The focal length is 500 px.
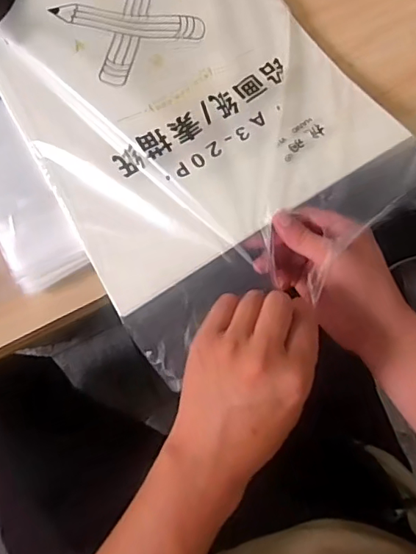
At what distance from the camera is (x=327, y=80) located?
1.494 ft

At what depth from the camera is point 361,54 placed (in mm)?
482

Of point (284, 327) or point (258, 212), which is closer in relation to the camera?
point (284, 327)

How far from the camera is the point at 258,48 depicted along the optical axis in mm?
460

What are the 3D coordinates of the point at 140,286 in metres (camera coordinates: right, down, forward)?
(-0.054, 0.004, 0.400)

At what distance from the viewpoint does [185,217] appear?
40.9 centimetres

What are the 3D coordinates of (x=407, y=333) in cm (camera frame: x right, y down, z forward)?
(14.3, 3.7, 38.5)

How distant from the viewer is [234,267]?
402mm

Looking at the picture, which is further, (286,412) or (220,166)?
(220,166)

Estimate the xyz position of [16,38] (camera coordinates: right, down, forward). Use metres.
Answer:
(-0.182, -0.225, 0.426)

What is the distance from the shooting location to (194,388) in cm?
34.7

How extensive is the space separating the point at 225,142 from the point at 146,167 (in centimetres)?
7.1

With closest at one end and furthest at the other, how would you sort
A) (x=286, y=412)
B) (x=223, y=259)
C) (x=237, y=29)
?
(x=286, y=412)
(x=223, y=259)
(x=237, y=29)

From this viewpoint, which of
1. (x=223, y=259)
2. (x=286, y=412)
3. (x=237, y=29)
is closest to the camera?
(x=286, y=412)

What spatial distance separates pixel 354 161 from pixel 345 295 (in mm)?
120

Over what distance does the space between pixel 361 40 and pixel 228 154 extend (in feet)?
0.681

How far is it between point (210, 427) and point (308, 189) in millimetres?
202

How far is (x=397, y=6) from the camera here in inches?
19.04

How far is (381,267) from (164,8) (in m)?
0.310

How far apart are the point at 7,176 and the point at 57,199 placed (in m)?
0.053

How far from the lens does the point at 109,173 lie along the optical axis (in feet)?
1.369

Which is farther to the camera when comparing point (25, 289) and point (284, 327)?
point (25, 289)

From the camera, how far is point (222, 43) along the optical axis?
0.452m
